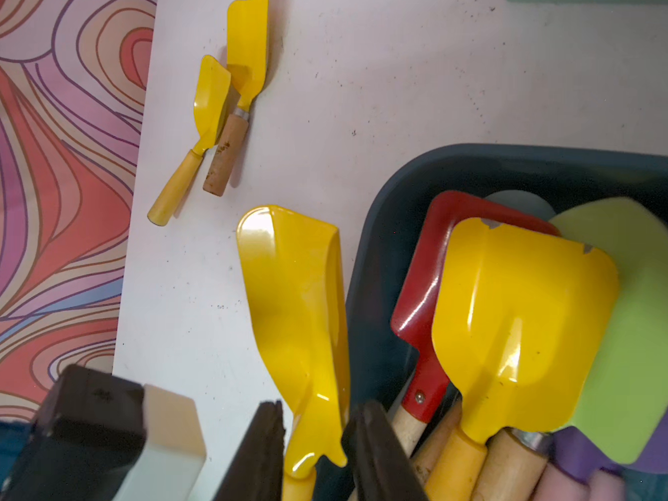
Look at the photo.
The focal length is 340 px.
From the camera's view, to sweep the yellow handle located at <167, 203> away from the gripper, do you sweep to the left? yes
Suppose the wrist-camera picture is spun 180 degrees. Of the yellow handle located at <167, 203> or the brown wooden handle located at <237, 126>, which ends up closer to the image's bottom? the brown wooden handle
